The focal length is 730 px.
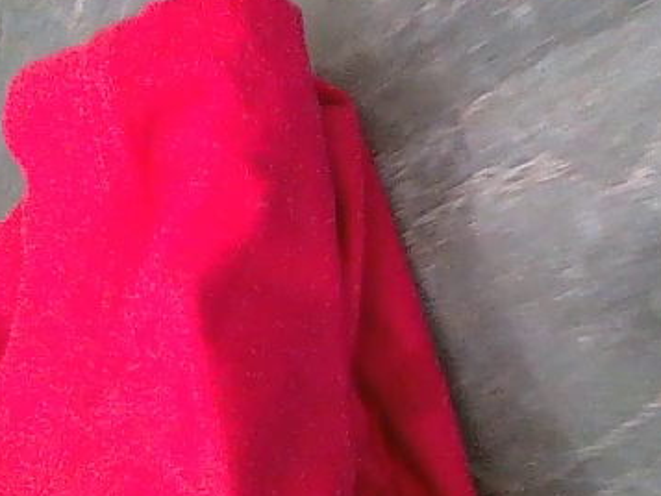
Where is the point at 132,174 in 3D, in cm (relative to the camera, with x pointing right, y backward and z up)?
(-3.7, -14.0, 1.4)

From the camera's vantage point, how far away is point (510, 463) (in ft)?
0.540

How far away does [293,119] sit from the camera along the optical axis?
0.474 ft

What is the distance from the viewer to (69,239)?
14.8 cm

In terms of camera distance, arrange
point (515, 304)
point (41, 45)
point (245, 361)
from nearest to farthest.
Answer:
point (245, 361)
point (515, 304)
point (41, 45)

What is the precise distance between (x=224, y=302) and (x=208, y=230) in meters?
0.014

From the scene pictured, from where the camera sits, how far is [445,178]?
0.163 metres

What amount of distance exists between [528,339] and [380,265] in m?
0.037

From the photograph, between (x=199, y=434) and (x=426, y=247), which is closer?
(x=199, y=434)

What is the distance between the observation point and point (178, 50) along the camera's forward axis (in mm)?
139

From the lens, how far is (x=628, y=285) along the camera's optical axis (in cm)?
14.3

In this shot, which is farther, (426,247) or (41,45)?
(41,45)

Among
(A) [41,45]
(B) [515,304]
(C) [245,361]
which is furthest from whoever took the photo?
(A) [41,45]

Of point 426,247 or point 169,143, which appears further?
point 426,247

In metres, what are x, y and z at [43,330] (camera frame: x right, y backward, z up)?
(-0.059, -0.155, -0.017)

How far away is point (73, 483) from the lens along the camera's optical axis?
0.535 ft

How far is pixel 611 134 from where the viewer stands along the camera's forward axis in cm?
14.1

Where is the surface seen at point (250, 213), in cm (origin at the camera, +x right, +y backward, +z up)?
(-1.4, -13.6, 0.6)

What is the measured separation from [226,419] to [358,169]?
6.2cm

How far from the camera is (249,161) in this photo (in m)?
0.136

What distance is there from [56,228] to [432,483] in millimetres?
95

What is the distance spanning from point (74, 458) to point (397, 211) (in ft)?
0.296
